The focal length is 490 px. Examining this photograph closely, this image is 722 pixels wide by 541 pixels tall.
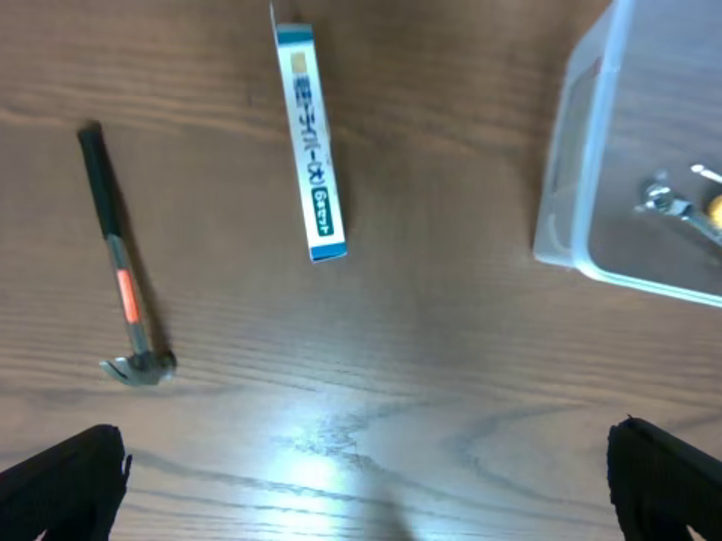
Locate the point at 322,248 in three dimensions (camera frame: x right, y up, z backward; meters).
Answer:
(-0.022, 0.012, -0.278)

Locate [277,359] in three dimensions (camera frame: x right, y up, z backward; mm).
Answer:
(-60, -65, -354)

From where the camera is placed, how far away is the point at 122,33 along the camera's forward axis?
13.87 inches

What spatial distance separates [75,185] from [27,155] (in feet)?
0.134

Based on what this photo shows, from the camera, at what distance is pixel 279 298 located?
1.162ft

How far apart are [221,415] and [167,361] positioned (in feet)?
0.180

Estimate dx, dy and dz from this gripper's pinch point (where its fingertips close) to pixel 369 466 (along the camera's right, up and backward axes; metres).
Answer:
(0.006, -0.109, -0.260)

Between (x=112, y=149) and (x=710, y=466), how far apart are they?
1.251 ft

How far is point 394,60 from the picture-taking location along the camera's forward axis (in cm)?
35.6

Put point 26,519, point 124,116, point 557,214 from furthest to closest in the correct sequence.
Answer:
point 124,116 > point 557,214 > point 26,519

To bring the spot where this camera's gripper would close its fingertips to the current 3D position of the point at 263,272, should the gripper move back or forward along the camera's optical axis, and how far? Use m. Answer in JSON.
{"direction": "forward", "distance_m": 0.259}

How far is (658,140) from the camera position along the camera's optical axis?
35.9cm

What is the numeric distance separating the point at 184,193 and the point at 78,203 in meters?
0.076

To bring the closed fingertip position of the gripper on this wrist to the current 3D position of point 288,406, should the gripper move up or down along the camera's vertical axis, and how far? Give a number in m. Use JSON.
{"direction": "down", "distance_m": 0.065}

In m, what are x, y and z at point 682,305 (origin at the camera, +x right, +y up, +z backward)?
(0.240, -0.026, -0.359)

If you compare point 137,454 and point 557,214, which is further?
point 137,454

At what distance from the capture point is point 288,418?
13.95 inches

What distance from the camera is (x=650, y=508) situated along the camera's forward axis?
0.079m

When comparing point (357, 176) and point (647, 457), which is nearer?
point (647, 457)

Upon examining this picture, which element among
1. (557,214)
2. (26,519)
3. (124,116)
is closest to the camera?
(26,519)

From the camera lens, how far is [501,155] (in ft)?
1.172

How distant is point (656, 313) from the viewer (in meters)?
0.359

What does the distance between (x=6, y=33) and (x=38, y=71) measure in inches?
1.38

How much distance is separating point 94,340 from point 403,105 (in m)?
0.281

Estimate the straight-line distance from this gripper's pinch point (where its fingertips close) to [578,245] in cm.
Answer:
20.4

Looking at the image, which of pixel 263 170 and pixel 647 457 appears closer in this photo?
pixel 647 457

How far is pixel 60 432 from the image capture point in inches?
13.82
